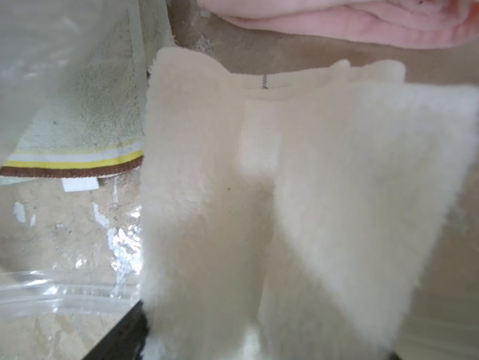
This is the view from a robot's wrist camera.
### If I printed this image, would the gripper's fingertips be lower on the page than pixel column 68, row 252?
yes

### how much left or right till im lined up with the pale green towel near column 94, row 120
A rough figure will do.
9 cm to the left

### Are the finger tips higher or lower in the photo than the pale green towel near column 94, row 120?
lower

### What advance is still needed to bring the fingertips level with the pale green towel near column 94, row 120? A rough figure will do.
7 cm

